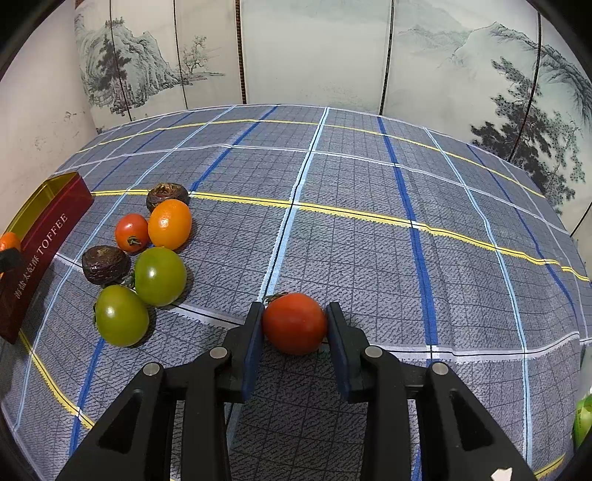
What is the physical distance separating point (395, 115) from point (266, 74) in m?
0.47

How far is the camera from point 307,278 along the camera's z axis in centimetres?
14.4

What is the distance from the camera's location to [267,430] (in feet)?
0.28

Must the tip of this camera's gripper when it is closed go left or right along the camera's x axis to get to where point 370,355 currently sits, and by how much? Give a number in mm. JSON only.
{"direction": "right", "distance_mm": 27}

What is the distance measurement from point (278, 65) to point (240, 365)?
0.84 m

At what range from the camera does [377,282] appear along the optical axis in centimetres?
14.1

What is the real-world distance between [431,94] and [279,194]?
0.69 meters

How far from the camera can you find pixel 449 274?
5.58 inches

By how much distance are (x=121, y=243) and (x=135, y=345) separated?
0.08 meters

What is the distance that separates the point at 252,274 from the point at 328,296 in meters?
0.05

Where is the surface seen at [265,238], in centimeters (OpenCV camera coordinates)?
(-2.0, -0.9, 16.6)

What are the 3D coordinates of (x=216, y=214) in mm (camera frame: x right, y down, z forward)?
(-66, -31, 184)

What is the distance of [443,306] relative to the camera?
0.413ft

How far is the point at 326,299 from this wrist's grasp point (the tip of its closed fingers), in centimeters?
2.1

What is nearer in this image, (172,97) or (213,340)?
(213,340)

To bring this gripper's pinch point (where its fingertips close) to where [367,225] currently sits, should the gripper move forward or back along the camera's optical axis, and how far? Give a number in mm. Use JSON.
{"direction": "forward", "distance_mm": 45}

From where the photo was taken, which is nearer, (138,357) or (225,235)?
(138,357)

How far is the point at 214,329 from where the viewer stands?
12.2 cm

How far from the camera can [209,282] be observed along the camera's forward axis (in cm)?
14.2

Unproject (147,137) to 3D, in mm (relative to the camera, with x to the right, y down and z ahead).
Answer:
(-295, -229, 346)

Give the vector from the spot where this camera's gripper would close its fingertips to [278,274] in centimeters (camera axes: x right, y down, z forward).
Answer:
(-1.1, -2.2, 1.7)

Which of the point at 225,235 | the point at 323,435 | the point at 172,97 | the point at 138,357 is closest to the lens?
the point at 323,435

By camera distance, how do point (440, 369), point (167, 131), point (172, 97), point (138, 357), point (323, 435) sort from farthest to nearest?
point (172, 97)
point (167, 131)
point (138, 357)
point (323, 435)
point (440, 369)

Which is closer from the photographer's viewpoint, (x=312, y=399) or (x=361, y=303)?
(x=312, y=399)

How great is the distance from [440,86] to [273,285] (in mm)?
774

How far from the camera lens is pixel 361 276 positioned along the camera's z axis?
0.14m

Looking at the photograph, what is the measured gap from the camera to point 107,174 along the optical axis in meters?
0.26
